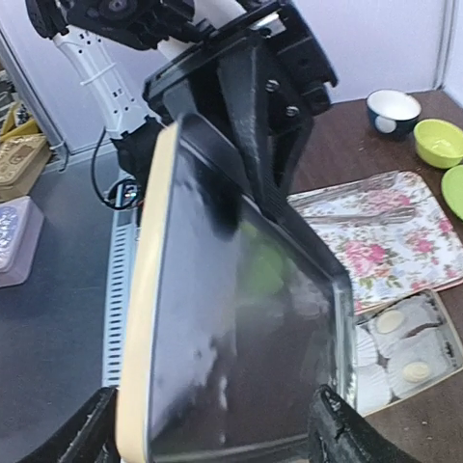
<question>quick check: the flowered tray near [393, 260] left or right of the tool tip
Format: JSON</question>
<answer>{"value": "right"}</answer>
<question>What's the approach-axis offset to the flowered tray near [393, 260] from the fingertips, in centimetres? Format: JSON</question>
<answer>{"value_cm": 30.4}</answer>
